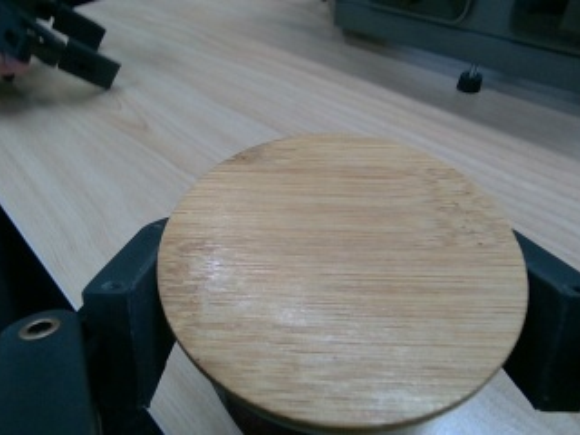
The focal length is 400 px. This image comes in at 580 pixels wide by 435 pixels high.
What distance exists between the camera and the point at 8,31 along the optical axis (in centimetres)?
25.7

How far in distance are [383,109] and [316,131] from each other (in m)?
0.053

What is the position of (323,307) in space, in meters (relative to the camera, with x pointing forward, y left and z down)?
(0.065, -0.006, 0.015)

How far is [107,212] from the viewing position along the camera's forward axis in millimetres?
215

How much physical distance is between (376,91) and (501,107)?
86 mm

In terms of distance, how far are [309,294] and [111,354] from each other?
1.41 inches

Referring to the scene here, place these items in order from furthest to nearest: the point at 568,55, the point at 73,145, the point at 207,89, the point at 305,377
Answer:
1. the point at 207,89
2. the point at 73,145
3. the point at 568,55
4. the point at 305,377

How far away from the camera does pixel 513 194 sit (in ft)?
0.687

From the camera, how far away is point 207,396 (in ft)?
0.475

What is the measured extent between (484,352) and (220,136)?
0.227 m

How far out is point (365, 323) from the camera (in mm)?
63

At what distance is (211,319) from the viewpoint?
6.3 cm

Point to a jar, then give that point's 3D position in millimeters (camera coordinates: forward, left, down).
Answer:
[343,280], at (68, -9, 11)

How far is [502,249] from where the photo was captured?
2.88 inches

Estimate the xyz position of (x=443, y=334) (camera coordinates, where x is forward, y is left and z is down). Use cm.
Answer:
(6.2, -2.4, 1.8)

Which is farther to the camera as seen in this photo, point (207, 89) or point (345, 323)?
point (207, 89)

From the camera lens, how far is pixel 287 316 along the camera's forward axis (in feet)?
0.208

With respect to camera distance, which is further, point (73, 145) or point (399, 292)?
point (73, 145)
